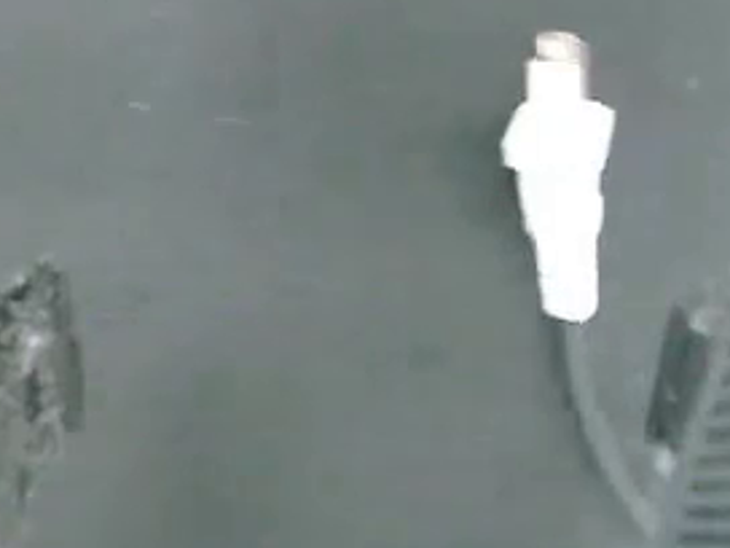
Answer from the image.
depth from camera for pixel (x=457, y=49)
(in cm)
22.3 centimeters
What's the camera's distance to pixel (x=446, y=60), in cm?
22.3 centimeters
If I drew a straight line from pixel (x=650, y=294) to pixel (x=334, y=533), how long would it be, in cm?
7.9 centimeters
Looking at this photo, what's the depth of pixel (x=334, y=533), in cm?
23.5 centimeters
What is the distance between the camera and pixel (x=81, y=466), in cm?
20.8 centimeters
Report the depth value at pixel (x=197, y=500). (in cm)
22.0 centimeters
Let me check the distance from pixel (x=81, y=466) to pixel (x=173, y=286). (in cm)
3.4 centimeters
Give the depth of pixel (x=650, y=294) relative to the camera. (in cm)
25.5 centimeters
